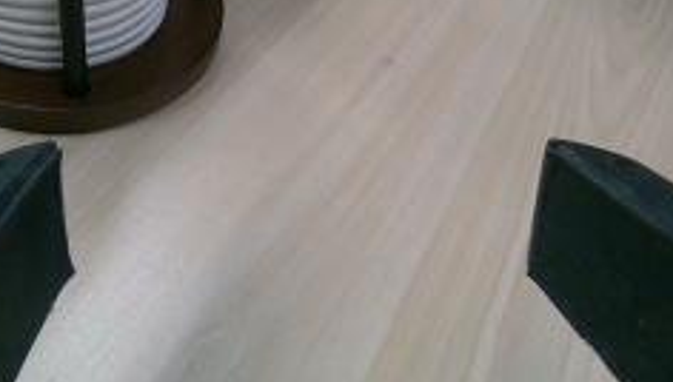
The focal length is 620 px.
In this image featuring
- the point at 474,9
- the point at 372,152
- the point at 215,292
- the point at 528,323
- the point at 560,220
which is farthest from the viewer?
the point at 474,9

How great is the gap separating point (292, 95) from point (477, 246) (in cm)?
7.7

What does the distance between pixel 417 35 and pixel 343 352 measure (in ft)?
0.451

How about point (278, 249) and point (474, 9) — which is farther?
point (474, 9)

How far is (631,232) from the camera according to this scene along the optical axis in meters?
0.082

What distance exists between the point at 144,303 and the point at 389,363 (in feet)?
0.213

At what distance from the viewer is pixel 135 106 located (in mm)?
183

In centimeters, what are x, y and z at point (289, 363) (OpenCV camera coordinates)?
(-1.2, 4.3, 16.0)

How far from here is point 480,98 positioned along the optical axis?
0.239 meters

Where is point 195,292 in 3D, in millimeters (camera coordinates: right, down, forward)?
(-38, 27, 163)

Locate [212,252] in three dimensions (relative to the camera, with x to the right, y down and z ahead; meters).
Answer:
(-0.035, 0.017, 0.171)

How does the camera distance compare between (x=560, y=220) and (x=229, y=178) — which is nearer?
(x=560, y=220)

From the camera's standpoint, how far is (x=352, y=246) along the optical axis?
0.185 meters

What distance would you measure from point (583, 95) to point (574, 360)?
0.114 m

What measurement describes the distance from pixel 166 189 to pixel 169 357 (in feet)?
0.164

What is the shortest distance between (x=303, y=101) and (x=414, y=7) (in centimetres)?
8.1

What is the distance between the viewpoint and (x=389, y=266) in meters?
0.185

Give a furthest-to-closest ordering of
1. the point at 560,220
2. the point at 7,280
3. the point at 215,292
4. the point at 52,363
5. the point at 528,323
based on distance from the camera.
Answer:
the point at 528,323 > the point at 215,292 > the point at 52,363 > the point at 560,220 > the point at 7,280

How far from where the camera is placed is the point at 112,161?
0.179 meters

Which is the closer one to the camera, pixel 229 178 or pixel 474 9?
pixel 229 178

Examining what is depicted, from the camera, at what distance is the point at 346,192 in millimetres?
196

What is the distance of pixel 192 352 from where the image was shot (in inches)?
6.05

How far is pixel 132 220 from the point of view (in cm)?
16.9
